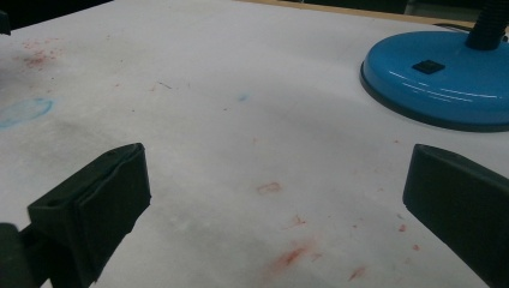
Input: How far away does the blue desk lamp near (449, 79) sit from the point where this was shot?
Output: 19.8 cm
